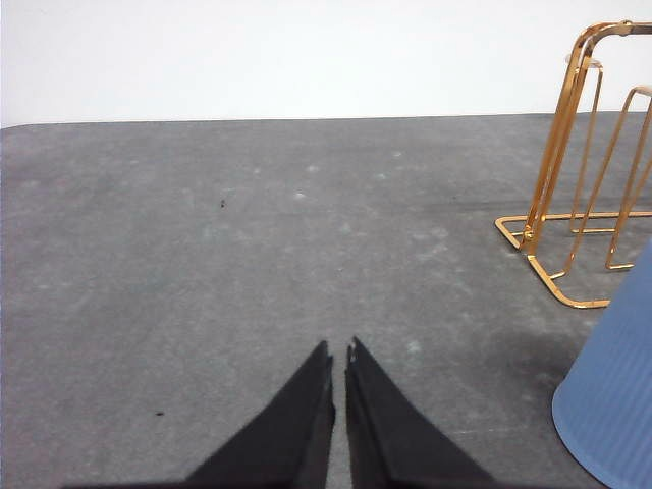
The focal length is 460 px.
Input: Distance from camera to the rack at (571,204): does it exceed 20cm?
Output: Yes.
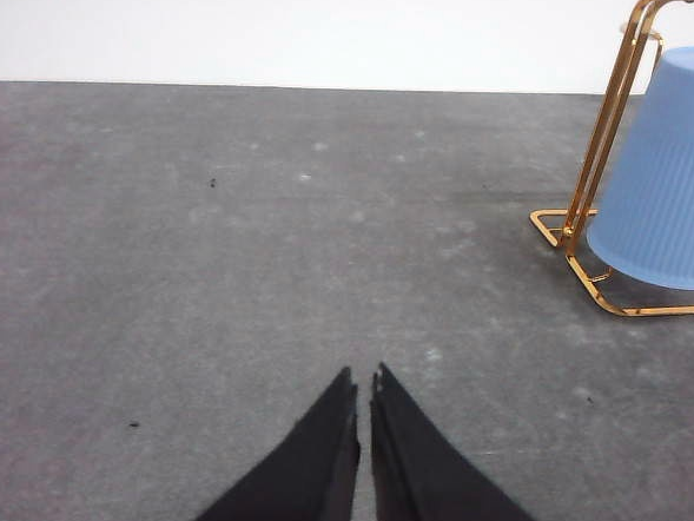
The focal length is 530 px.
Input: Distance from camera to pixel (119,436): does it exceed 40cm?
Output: No.
